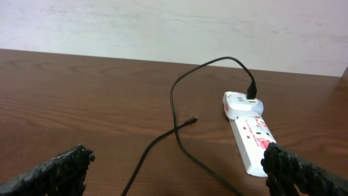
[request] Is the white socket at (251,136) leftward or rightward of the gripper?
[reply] right
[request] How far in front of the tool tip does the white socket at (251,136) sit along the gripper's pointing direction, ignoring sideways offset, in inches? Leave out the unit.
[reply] 7.6
